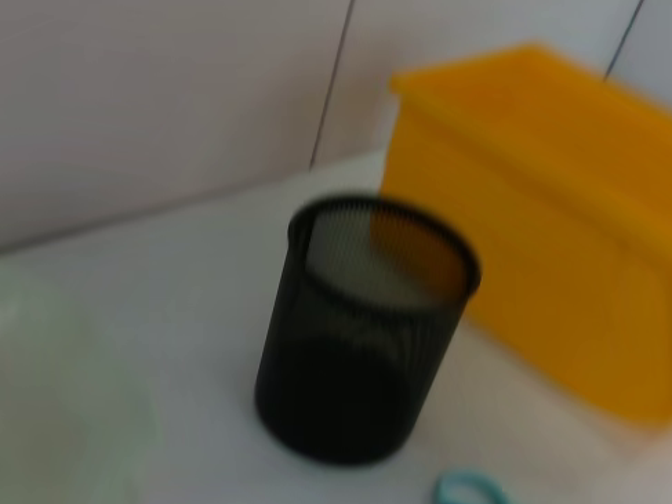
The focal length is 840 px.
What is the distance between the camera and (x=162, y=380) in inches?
18.71

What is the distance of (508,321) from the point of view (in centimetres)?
56.3

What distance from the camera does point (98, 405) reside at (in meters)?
0.446

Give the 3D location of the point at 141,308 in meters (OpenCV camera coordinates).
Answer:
(-0.122, 0.036, 0.524)

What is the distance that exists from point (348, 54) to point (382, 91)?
2.71 inches

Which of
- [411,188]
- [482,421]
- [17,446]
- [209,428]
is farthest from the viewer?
[411,188]

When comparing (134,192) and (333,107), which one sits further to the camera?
(333,107)

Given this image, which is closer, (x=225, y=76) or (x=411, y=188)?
(x=225, y=76)

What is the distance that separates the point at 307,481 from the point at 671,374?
0.743ft

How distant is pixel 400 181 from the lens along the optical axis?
58.3 centimetres

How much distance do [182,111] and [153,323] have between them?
0.133 metres

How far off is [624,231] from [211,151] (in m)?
0.247

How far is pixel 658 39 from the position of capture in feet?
2.618

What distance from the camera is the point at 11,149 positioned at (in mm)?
406

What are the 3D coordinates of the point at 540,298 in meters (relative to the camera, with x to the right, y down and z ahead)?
(0.130, 0.030, 0.542)

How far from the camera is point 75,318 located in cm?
49.5

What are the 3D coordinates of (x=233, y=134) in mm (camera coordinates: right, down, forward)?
(-63, -73, 518)

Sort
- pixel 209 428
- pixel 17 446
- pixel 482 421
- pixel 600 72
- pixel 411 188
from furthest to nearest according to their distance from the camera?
pixel 600 72
pixel 411 188
pixel 482 421
pixel 209 428
pixel 17 446

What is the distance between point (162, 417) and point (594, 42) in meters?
0.597

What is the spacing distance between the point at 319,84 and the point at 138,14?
0.160 meters

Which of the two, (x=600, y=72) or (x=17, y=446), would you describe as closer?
(x=17, y=446)

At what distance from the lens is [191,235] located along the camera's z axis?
578mm

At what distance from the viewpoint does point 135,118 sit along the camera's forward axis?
453 millimetres
